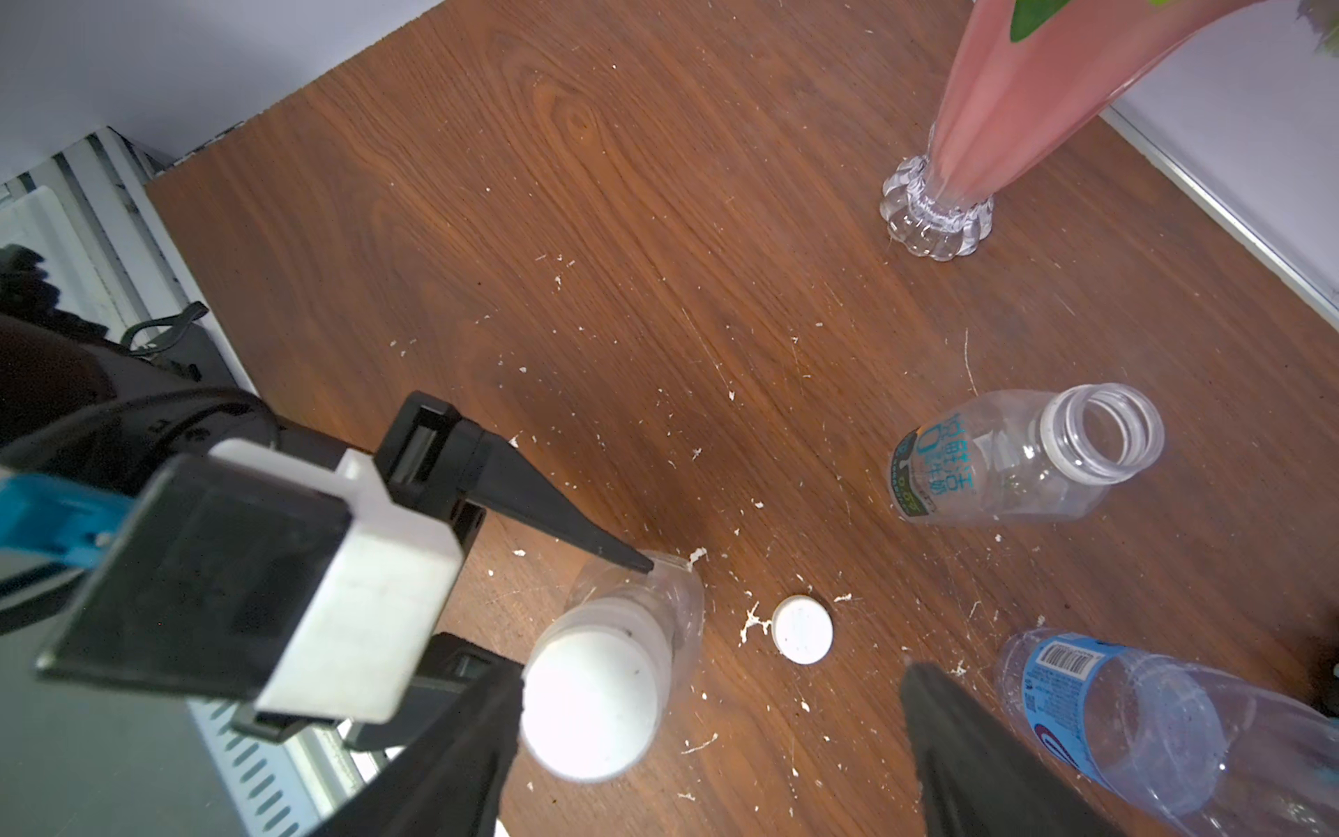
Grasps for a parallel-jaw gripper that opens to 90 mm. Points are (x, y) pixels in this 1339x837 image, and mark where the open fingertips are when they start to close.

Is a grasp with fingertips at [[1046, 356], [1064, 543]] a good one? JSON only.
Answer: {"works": true}

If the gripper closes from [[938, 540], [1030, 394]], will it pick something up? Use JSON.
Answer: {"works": false, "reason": "slips"}

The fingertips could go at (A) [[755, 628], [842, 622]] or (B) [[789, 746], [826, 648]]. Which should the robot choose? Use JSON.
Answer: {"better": "A", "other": "finger_hits_object"}

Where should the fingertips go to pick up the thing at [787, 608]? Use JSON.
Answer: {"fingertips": [[779, 673], [818, 582]]}

